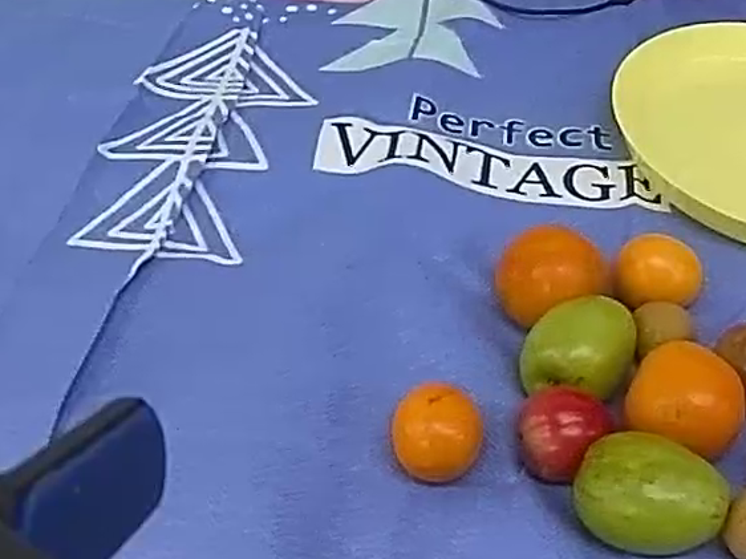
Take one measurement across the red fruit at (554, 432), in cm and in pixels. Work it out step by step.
Actual size ≈ 3.2 cm
Edge pixels: (526, 469), (585, 393)
Size in the image = sqrt((585 - 526)^2 + (469 - 393)^2) = 96 px
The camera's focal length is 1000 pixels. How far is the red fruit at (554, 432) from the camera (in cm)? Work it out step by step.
Distance = focal length * actual size / size in the image = 1000 * 3.2 / 96 = 33.3 cm
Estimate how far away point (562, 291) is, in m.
0.38
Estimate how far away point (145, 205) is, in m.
0.43
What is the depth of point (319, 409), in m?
0.34
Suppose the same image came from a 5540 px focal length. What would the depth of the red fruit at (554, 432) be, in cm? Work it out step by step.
Distance = focal length * actual size / size in the image = 5540 * 3.2 / 96 = 184.7 cm
